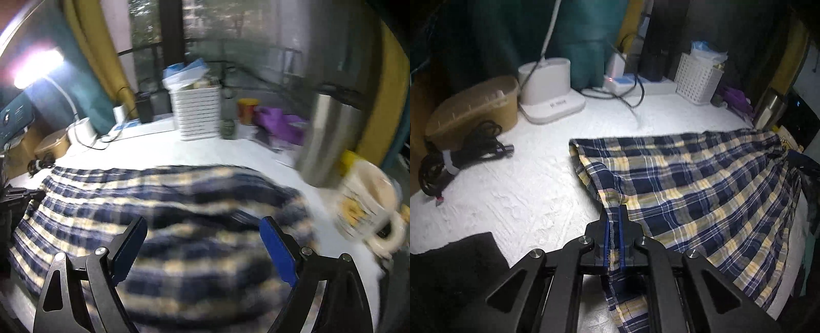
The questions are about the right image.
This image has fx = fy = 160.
camera depth of the white table located at (517, 189)	132 mm
farther from lens, the plaid pants located at (704, 185) or the spot at (704, 68)	the spot at (704, 68)
depth at the spot at (714, 169)	177 mm
farther from camera (the spot at (674, 108) vs the spot at (556, 170))	the spot at (674, 108)
distance camera to the spot at (588, 243)	72 mm
camera range to the spot at (661, 97)	316 mm
the spot at (704, 218) camera distance	133 mm
